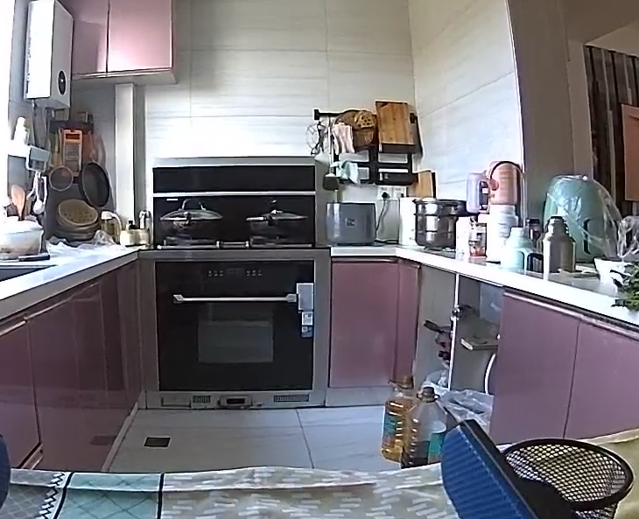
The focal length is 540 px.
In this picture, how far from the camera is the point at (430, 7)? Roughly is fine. Close to 275 centimeters.
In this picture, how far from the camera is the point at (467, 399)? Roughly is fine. Close to 185 centimeters.
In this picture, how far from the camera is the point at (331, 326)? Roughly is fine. Close to 261 centimeters.
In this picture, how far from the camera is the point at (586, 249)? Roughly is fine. Close to 176 centimeters.
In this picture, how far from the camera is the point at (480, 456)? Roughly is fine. Close to 10 centimeters.
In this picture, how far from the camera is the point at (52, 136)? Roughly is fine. Close to 257 centimeters.
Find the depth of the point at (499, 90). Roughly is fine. Maybe 211 centimeters.
